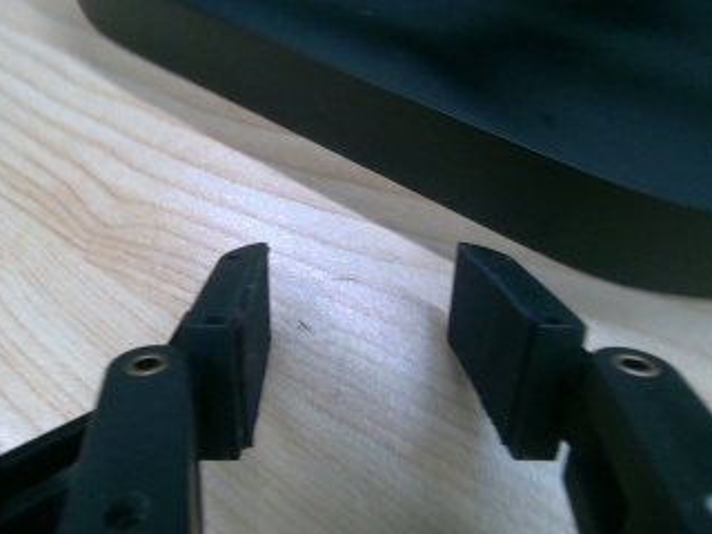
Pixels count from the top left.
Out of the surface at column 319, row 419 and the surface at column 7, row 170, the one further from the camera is the surface at column 7, row 170.
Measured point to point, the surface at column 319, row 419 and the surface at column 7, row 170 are 11.4 centimetres apart.
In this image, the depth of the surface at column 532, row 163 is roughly 10.2 centimetres.
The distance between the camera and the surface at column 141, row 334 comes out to 10.8 centimetres.
